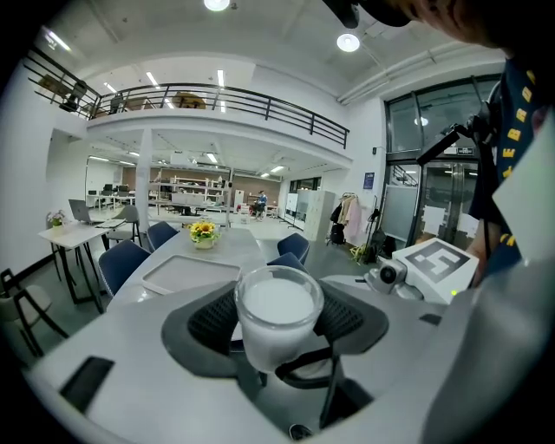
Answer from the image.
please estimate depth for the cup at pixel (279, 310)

0.07m

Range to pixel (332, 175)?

4.29m

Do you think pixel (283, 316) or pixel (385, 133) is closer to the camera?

Pixel (283, 316)

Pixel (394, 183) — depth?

2.66m

